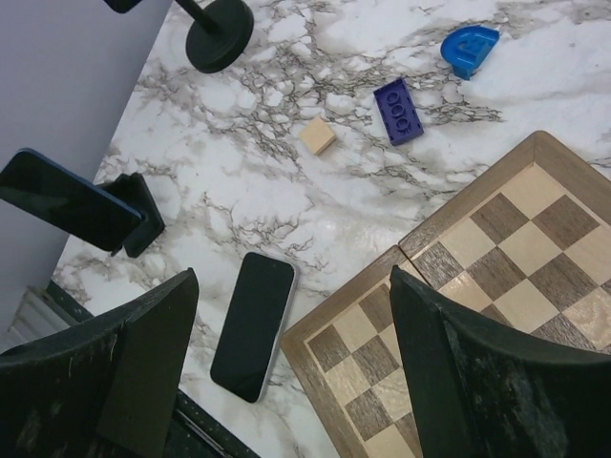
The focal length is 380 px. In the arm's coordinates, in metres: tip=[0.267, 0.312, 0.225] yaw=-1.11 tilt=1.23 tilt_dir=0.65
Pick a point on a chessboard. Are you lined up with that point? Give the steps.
Chessboard: pixel (516, 248)
Where the gripper would land if lowered vertically: (412, 317)
Offset right in the image ≈ 0.088 m
Offset up in the image ≈ 0.045 m
Image right, in the arm's axes = (cos(yaw), sin(yaw)) = (cos(-1.11), sin(-1.11)) = (0.445, -0.896)
Image up, in the arm's axes = (-sin(yaw), cos(yaw)) = (0.896, 0.445)
Move = offset right × image right + offset up × image up = 0.088 × (0.445, -0.896) + 0.045 × (0.896, 0.445) = (0.079, -0.059) m
New position = tip + move = (0.267, 0.312) + (0.079, -0.059) = (0.346, 0.253) m
Length of the move = √(0.079² + (-0.059)²) = 0.099 m
Lined up (within 0.02 m)? 0.099 ≥ 0.02, so no
